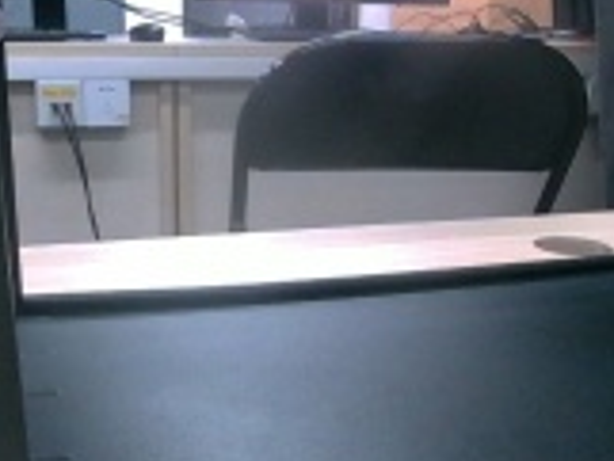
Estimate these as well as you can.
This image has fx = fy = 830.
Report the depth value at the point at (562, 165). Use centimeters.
114cm from the camera.
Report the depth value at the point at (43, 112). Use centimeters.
148cm from the camera.
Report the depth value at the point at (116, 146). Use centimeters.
155cm from the camera.
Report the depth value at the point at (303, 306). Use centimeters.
34cm from the camera.
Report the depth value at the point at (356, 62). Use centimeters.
94cm from the camera.
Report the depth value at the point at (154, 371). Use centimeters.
26cm from the camera.
